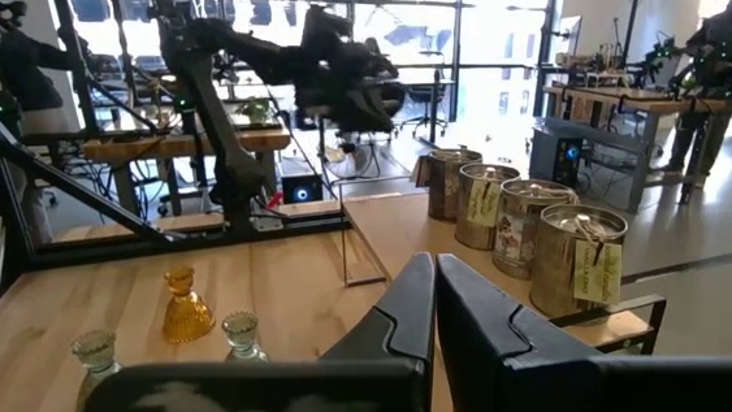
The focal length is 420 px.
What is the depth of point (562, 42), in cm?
444.2
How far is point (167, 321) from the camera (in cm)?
58.0
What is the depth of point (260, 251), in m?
0.814
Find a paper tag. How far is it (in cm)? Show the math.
Position in the image: (596, 282)
Edges: (596, 301), (599, 251)
Apparent size = sqrt((599 - 596)**2 + (301 - 251)**2) = 50 px
Actual size ~ 4.3 cm
Depth = focal length * actual size / apparent size = 420 * 4.3 / 50 = 36.1 cm
